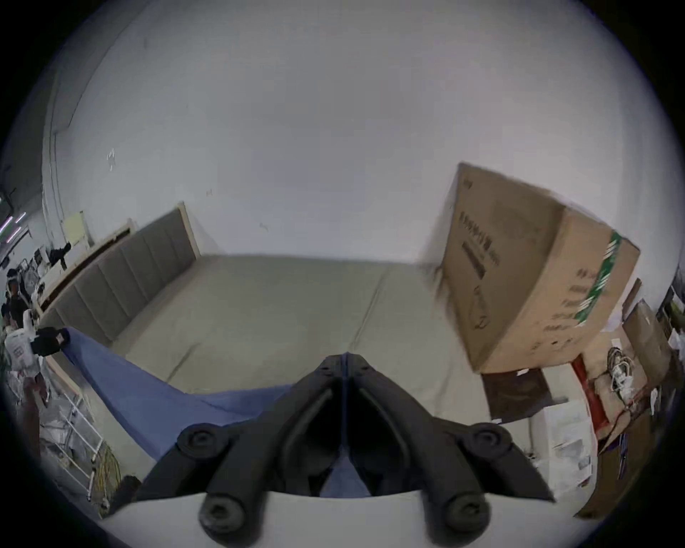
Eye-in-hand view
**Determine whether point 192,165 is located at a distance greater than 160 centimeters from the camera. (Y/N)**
N

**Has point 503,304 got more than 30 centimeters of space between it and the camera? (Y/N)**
Y

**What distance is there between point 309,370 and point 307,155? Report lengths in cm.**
82.4 centimeters

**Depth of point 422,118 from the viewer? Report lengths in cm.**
60.5 centimeters

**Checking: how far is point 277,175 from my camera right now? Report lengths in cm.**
83.6 centimeters

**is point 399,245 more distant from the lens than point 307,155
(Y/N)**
Y

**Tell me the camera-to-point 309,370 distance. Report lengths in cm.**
52.1 centimeters

